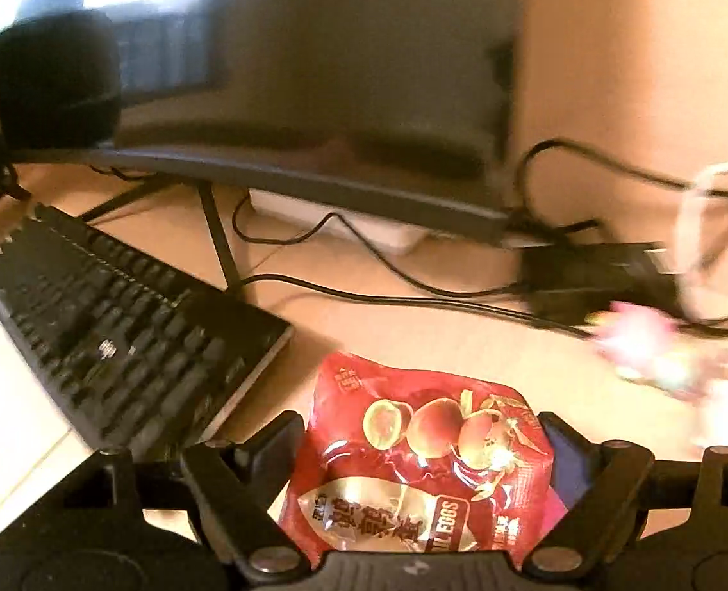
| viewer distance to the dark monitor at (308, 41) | 8.9 inches. |
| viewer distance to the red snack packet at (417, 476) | 4.4 inches. |
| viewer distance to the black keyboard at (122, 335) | 11.2 inches. |
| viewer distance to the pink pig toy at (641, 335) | 9.5 inches. |
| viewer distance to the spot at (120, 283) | 12.6 inches. |
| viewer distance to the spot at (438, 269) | 14.2 inches. |
